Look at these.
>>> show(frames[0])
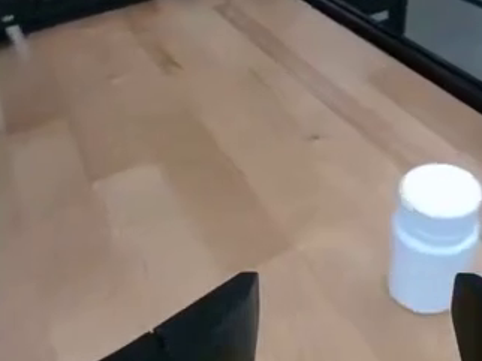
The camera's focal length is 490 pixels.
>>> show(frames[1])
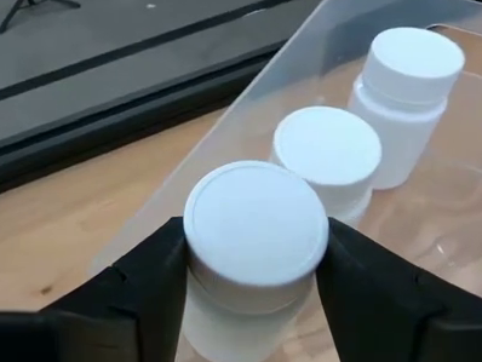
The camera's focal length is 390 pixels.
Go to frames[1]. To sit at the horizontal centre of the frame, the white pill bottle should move left.
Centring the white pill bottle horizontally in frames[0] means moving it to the left.
